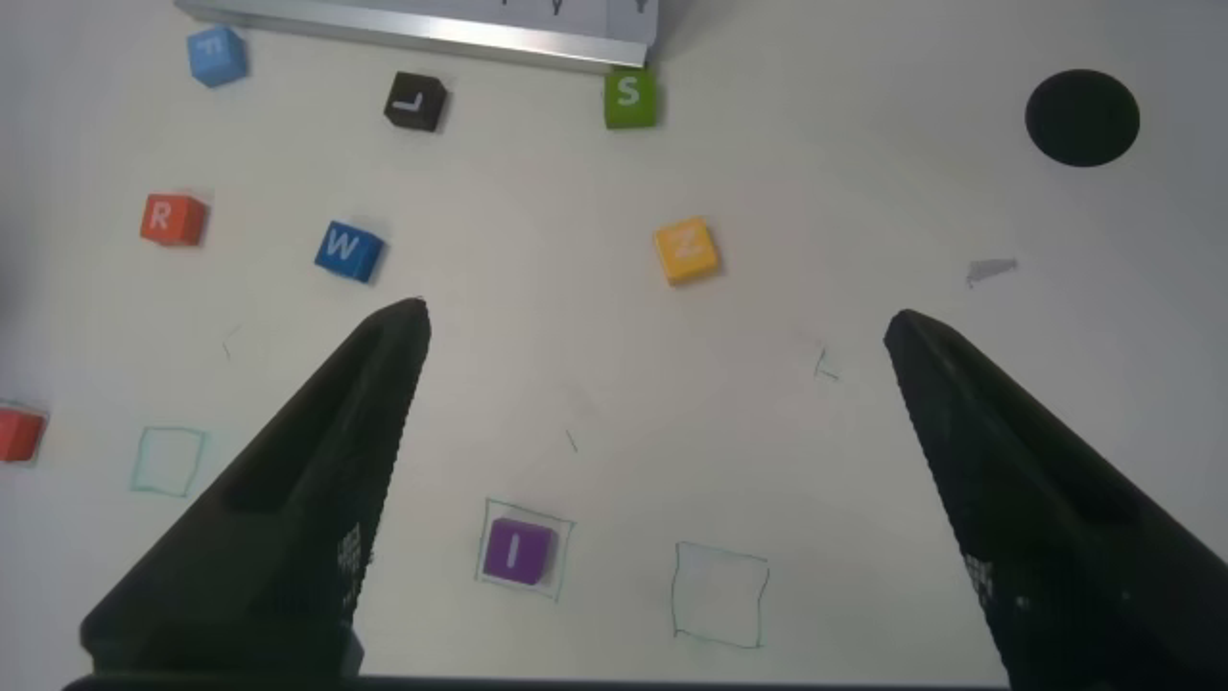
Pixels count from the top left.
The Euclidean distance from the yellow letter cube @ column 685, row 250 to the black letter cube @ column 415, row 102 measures 19 centimetres.
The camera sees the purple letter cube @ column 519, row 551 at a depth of 34 centimetres.
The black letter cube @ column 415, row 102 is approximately 3 centimetres in width.
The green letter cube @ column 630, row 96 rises 2 centimetres from the table.
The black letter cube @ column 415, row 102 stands 2 centimetres high.
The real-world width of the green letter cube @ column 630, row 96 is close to 3 centimetres.
